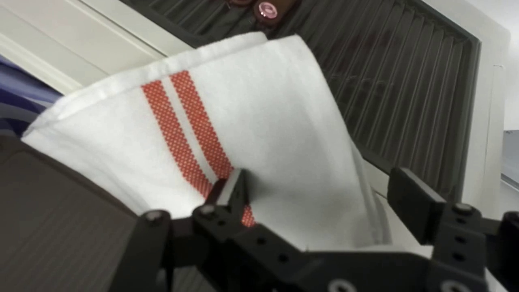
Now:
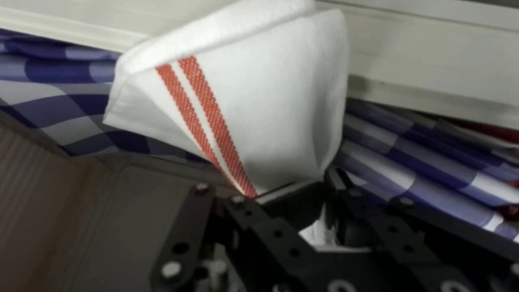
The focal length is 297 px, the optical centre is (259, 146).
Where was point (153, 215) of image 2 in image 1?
[29, 214]
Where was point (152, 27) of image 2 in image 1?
[71, 64]
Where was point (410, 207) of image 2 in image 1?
on the gripper
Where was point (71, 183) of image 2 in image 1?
out of view
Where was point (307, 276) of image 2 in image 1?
on the gripper
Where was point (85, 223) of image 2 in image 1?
out of view
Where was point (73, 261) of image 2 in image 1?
out of view
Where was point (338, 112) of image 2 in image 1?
moved
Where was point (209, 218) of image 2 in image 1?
on the gripper
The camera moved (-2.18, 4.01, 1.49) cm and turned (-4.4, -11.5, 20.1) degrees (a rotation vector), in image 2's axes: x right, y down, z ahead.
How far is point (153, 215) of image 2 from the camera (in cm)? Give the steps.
Same point in image 1: (29, 214)
Lens distortion: small
Corrected for the turn = (29, 214) rotated by (4.4, 11.5, -20.1) degrees = (142, 240)
Shift in y = 240 - 215 = 25 px
Pixels from centre = 240 - 146 = 94 px
Depth = (focal length * move down - pixels from centre * move ahead) / shift = (297 * 4.01 - 94 * 1.49) / 25 = (1190.97 - 140.06) / 25 = 1050.91 / 25 = 42.0 cm
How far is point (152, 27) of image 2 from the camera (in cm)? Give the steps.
Same point in image 1: (71, 64)
Lens distortion: small
Corrected for the turn = (71, 64) rotated by (4.4, 11.5, -20.1) degrees = (125, 104)
Shift in y = 104 - 27 = 77 px
Pixels from centre = 104 - 146 = -42 px
Depth = (focal length * move down - pixels from centre * move ahead) / shift = (297 * 4.01 - (-42) * 1.49) / 77 = (1190.97 - (-62.58)) / 77 = 1253.55 / 77 = 16.3 cm
